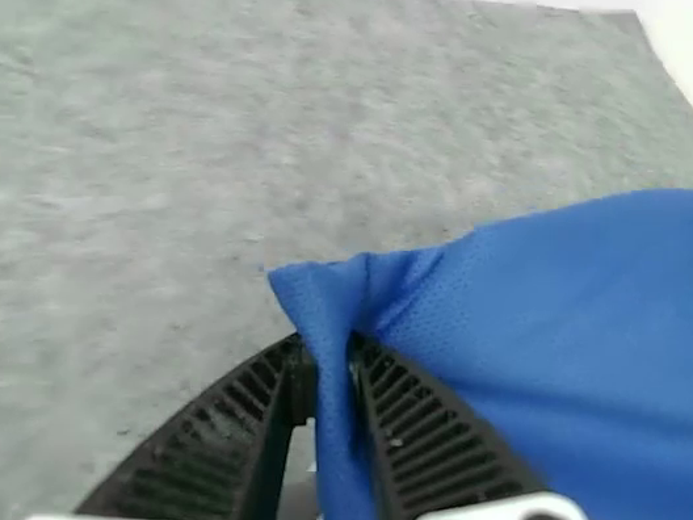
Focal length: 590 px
please estimate depth for pixel x=238, y=361
=> roughly 23.5 cm
Estimate the distance from the camera to pixel x=200, y=51.
=> roughly 30.2 cm
distance from camera to pixel x=21, y=286?
=> roughly 21.8 cm
please estimate depth for pixel x=495, y=181
=> roughly 34.4 cm
Which has more distance from the camera: pixel x=534, y=16 or pixel x=0, y=24?
=> pixel x=534, y=16
What distance is pixel x=299, y=193 from the camera at?
=> roughly 28.5 cm
